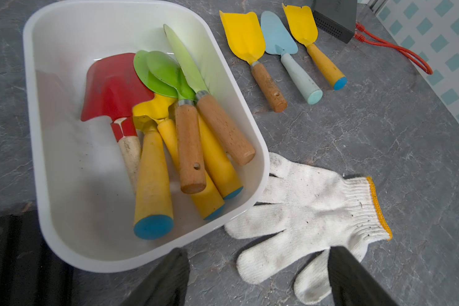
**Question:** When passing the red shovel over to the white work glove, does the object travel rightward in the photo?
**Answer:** Yes

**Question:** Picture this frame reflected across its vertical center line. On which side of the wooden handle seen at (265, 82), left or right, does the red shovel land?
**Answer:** Right

